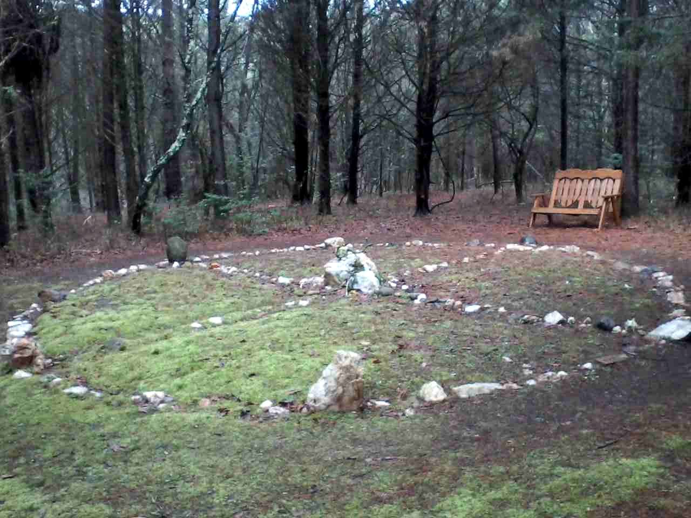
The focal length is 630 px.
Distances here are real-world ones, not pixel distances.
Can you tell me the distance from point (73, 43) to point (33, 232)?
9.35 m

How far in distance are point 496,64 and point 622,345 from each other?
10010mm

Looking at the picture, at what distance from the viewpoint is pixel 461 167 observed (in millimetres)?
25562

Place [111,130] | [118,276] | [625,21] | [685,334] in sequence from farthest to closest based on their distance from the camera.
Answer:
[111,130], [625,21], [118,276], [685,334]

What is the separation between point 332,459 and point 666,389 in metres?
2.17

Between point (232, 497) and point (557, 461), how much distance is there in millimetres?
1453

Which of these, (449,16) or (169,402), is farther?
(449,16)

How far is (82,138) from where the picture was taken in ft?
76.3

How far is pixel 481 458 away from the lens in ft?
9.76

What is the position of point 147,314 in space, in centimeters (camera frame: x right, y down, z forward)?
(-193, 54, 611)

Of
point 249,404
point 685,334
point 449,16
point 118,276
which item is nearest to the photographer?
point 249,404

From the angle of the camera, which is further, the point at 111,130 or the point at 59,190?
the point at 111,130

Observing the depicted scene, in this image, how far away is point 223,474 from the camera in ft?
9.71

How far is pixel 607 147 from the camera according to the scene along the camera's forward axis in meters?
19.7

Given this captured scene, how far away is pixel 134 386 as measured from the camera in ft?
14.3

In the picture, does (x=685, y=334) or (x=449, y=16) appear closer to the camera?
(x=685, y=334)

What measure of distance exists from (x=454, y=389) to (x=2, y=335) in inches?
176

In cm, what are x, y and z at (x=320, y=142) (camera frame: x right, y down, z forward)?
(-57, -265, 1433)

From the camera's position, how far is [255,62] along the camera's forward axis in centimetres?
2031

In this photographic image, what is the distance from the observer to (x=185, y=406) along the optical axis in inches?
157

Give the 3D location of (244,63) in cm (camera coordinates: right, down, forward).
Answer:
(-361, -699, 2248)

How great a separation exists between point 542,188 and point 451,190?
15.3ft

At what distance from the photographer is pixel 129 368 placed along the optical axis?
15.4 ft
